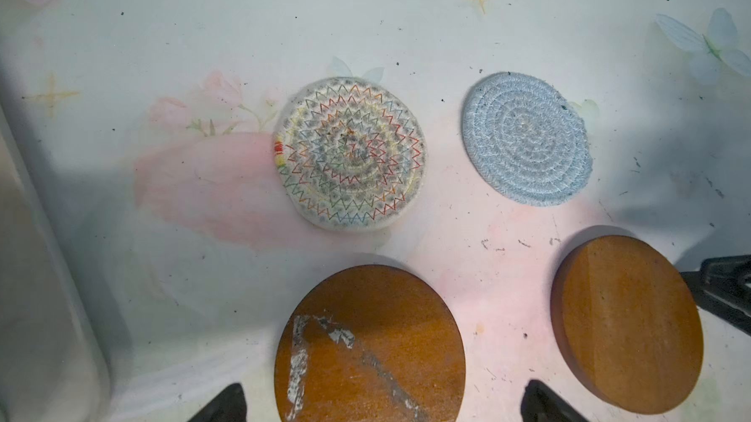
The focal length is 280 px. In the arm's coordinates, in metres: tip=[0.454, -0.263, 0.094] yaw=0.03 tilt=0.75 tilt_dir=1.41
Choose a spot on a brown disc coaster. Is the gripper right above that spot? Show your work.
Brown disc coaster: at (369, 361)
Spot straight below the gripper: (359, 358)
Offset right in the picture ≈ 0.006 m
Offset up in the picture ≈ -0.002 m
Picture right, in the arm's axes = (cos(yaw), sin(yaw)) = (cos(0.03), sin(0.03)) = (1.000, 0.030)
Picture up, in the arm's axes = (-sin(yaw), cos(yaw)) = (-0.030, 1.000)
Move = offset right × picture right + offset up × picture up = 0.006 × (1.000, 0.030) + (-0.002) × (-0.030, 1.000) = (0.006, -0.002) m
Target = tip + move = (0.454, -0.263) + (0.006, -0.002) = (0.460, -0.265) m
Distance to move = √(0.006² + (-0.002)²) = 0.006 m
Lined up (within 0.02 m)? 0.006 < 0.02, so yes
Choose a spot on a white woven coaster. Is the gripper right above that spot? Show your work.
White woven coaster: at (350, 154)
Spot straight below the gripper: (359, 358)
Offset right in the picture ≈ -0.008 m
Offset up in the picture ≈ 0.121 m
Picture right, in the arm's axes = (cos(yaw), sin(yaw)) = (cos(0.03), sin(0.03)) = (1.000, 0.030)
Picture up, in the arm's axes = (-sin(yaw), cos(yaw)) = (-0.030, 1.000)
Move = offset right × picture right + offset up × picture up = -0.008 × (1.000, 0.030) + 0.121 × (-0.030, 1.000) = (-0.012, 0.121) m
Target = tip + move = (0.454, -0.263) + (-0.012, 0.121) = (0.442, -0.142) m
Distance to move = √((-0.012)² + 0.121²) = 0.122 m
Lined up (within 0.02 m)? 0.122 ≥ 0.02, so no
